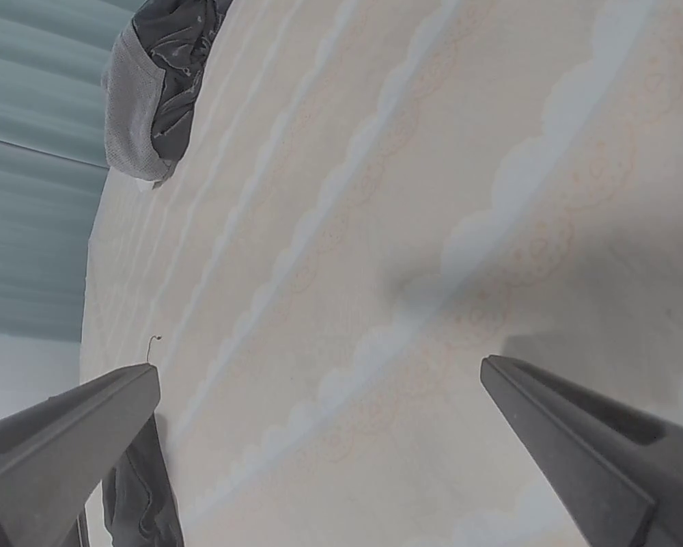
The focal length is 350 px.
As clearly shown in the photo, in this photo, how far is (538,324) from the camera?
0.10 metres

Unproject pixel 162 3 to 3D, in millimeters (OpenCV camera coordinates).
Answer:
(-226, -331, 327)

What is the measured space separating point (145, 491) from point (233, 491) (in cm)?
16.7

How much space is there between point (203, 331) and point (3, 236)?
2.18 metres

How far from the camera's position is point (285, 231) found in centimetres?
20.1

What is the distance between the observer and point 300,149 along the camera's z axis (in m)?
0.20

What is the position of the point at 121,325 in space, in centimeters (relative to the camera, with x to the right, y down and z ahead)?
(-37.4, 10.5, 55.3)

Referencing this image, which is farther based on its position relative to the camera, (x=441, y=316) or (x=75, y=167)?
(x=75, y=167)

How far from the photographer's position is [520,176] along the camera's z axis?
4.06 inches

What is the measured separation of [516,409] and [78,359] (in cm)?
305.9

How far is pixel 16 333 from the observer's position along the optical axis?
6.648 ft

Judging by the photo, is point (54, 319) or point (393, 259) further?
point (54, 319)

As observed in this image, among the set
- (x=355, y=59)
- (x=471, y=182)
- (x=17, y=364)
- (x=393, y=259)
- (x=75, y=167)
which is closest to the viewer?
(x=471, y=182)

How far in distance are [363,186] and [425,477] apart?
0.12 meters

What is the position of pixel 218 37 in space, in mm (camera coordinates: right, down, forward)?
(-155, -293, 365)

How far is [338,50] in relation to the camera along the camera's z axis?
0.18m

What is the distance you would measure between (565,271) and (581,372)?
0.092ft

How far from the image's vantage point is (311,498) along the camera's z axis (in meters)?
0.16

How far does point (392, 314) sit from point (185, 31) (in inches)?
17.28

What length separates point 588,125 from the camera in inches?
3.38

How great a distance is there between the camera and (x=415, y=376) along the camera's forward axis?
5.08 inches

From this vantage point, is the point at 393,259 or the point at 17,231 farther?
the point at 17,231

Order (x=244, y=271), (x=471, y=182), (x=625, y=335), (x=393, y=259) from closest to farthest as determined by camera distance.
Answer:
(x=625, y=335)
(x=471, y=182)
(x=393, y=259)
(x=244, y=271)
